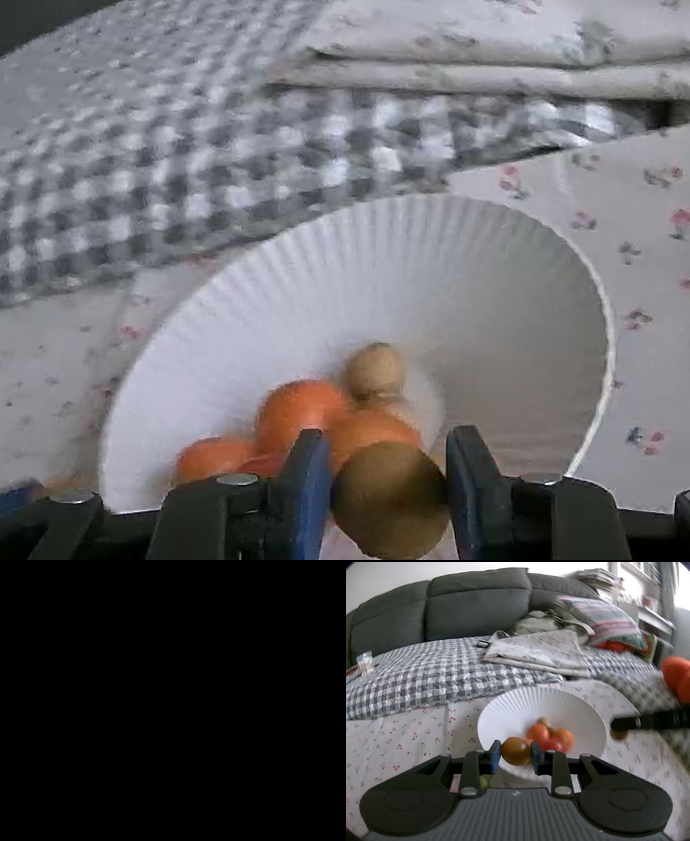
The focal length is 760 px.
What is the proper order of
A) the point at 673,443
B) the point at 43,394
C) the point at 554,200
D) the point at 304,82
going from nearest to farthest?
1. the point at 673,443
2. the point at 554,200
3. the point at 43,394
4. the point at 304,82

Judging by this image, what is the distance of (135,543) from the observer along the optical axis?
8.6 centimetres

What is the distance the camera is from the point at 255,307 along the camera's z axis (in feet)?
1.211

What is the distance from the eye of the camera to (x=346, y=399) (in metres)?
0.307

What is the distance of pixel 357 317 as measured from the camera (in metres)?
0.355

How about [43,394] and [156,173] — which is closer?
[43,394]

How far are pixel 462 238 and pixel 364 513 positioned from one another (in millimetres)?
225

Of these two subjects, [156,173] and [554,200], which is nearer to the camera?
[554,200]

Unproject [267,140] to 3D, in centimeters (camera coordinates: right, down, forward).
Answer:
(-4.8, -8.6, 46.5)

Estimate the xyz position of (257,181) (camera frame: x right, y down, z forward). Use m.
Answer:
(-0.053, -0.059, 0.454)

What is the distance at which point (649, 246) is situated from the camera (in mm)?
323

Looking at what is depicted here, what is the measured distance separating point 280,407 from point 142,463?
0.072m

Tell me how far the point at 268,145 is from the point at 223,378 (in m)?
0.172

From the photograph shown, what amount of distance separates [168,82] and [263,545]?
0.528 meters

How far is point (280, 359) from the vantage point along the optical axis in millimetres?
355

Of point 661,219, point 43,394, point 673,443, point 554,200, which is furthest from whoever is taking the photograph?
point 43,394

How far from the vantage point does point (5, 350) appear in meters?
0.487

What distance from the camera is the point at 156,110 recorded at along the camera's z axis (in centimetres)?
53.5

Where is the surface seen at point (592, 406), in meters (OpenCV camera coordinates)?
(0.081, 0.042, 0.238)

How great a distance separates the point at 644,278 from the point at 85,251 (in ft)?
1.166

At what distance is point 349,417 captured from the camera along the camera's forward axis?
27.1 centimetres

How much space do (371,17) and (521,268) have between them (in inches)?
9.83

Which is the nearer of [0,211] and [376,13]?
[376,13]
